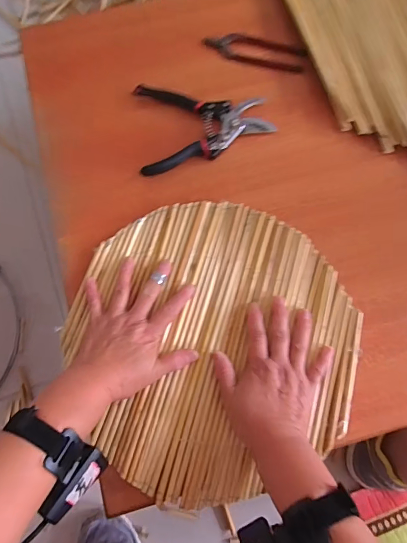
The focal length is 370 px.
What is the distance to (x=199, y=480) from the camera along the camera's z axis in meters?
0.401

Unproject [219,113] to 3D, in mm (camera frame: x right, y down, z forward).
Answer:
(23, -223, 528)

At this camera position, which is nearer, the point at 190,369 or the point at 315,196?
the point at 190,369

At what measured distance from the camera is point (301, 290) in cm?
46.2

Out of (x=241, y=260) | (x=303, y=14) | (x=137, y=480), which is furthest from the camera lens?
(x=303, y=14)

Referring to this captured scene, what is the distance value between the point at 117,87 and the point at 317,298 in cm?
41.4

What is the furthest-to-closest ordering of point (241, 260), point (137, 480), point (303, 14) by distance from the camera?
1. point (303, 14)
2. point (241, 260)
3. point (137, 480)

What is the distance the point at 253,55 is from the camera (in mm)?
566

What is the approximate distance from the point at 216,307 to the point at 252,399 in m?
0.117

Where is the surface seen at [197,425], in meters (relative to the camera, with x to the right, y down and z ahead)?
(-0.006, 0.172, 0.418)

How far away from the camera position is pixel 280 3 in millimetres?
576

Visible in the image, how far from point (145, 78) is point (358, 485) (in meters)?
0.722

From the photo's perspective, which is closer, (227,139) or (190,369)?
(190,369)

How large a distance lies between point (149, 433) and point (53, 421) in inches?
4.92

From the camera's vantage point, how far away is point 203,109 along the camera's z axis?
0.529 meters

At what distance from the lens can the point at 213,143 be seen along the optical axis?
0.514 m

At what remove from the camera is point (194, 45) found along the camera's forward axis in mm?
576

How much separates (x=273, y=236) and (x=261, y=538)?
32.1 centimetres

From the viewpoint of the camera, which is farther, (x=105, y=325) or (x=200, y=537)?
(x=200, y=537)

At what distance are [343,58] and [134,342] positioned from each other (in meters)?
0.503

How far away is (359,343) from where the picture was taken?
0.447 m

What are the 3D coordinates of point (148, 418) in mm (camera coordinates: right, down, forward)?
(-63, 167, 424)

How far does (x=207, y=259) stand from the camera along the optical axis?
475 mm
